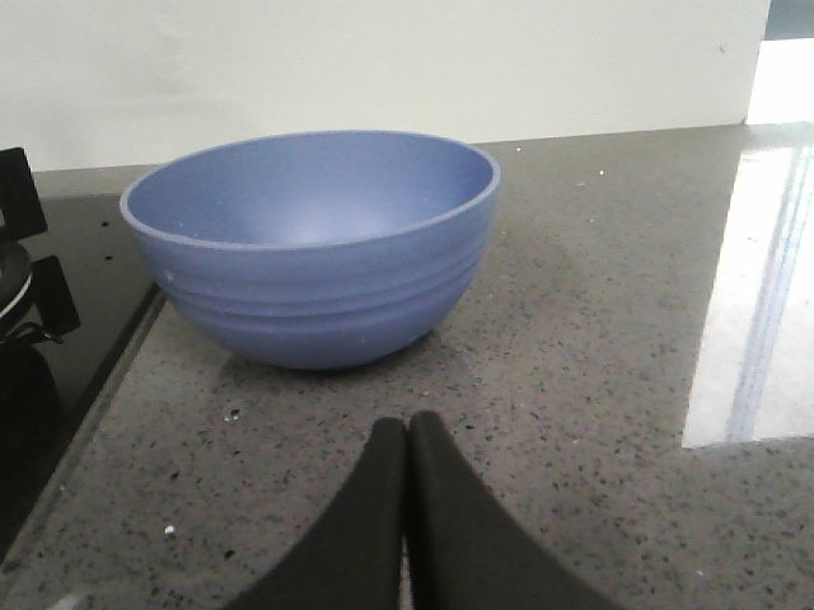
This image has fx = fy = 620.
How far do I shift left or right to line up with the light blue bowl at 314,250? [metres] Left by 0.029m.
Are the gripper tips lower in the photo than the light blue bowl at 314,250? Yes.
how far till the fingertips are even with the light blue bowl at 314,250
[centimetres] About 8.6cm.
